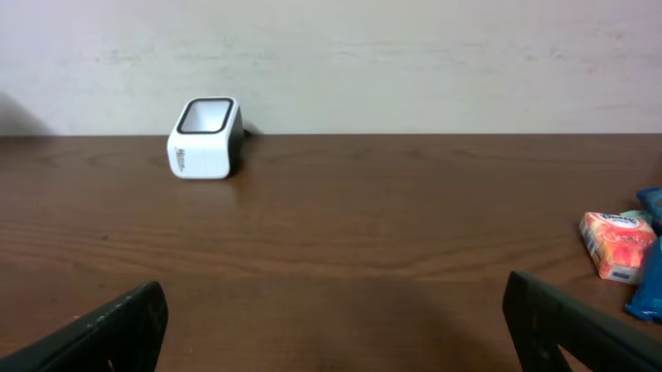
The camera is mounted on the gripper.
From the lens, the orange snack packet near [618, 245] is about thirty centimetres away.
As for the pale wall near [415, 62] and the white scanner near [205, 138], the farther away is the pale wall.
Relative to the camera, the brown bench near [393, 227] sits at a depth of thirty-eight centimetres.
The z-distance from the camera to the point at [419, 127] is fifty-nine centimetres.
